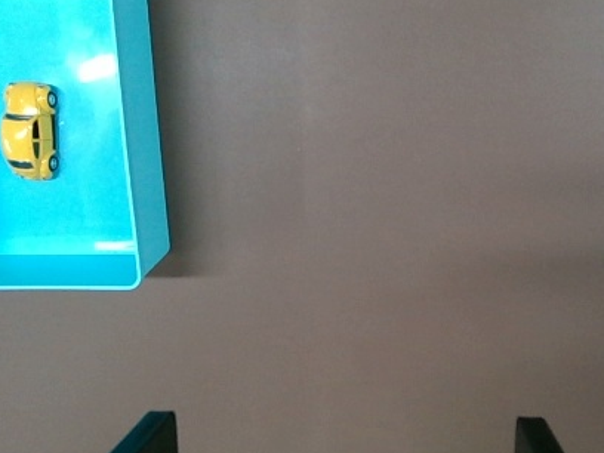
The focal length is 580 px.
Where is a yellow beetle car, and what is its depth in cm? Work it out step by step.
Location: (28, 123)
Opposite edges: (29, 82), (29, 178)
Size in the image = 178 − 82 = 96 px
Actual size ≈ 10.3 cm
Distance from the camera = focal length × actual size / size in the image = 580 × 10.3 / 96 = 62.2 cm
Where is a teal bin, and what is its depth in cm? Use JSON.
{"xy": [51, 12], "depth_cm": 61.4}
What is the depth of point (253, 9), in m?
0.606
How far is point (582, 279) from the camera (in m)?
0.663
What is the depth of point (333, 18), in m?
0.607
